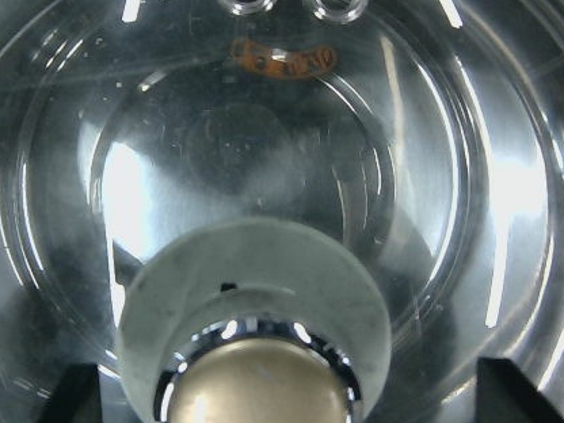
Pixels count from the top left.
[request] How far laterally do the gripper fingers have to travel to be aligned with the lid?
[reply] 0.02 m to the left
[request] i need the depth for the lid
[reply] 0.26 m
